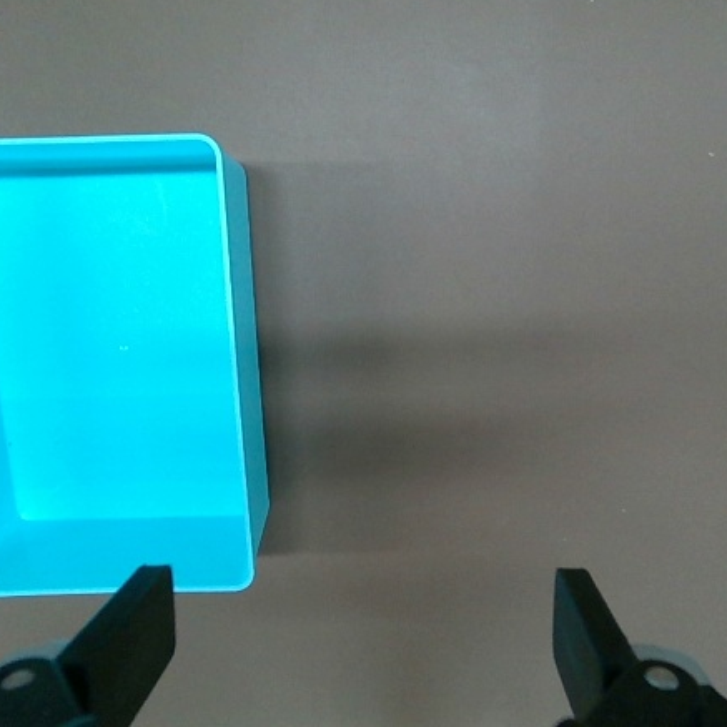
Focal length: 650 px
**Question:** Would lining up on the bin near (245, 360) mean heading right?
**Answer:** no

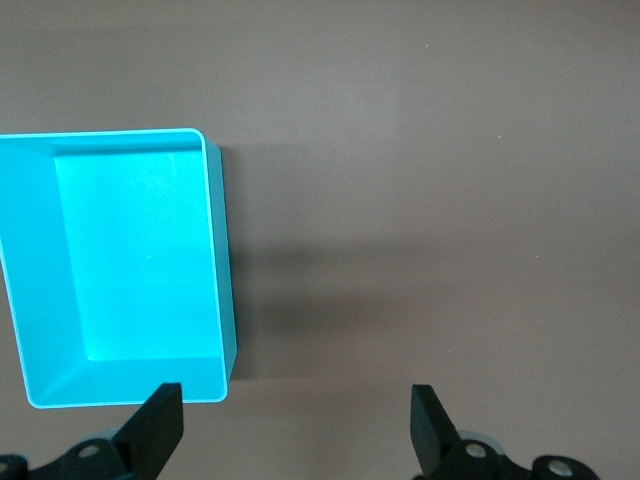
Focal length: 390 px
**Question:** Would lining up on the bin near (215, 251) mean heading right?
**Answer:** no

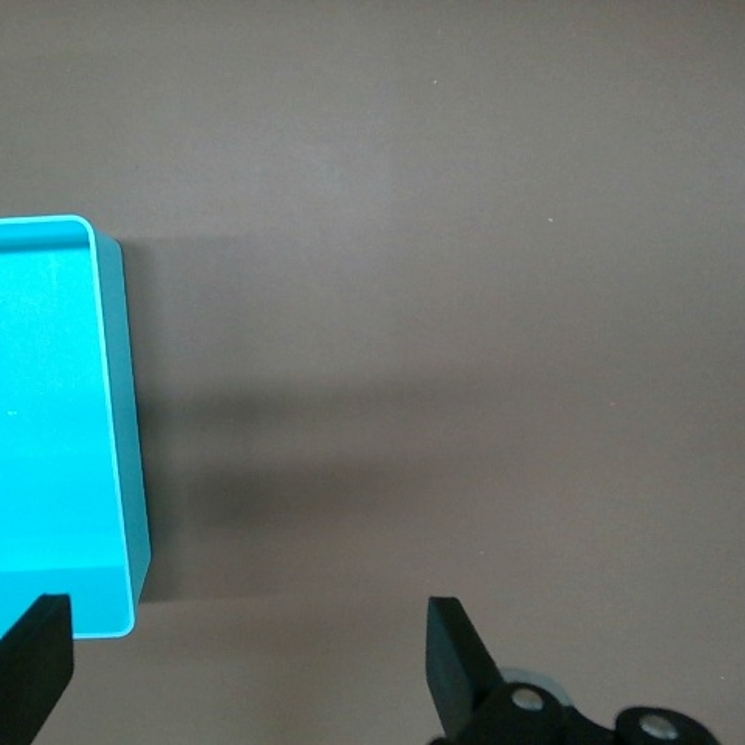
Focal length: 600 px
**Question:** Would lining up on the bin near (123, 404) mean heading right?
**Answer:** no

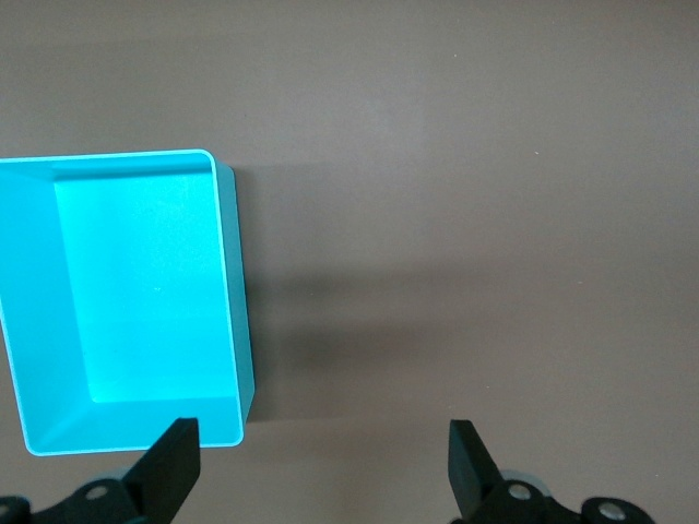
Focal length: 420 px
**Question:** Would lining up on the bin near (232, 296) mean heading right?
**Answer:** no

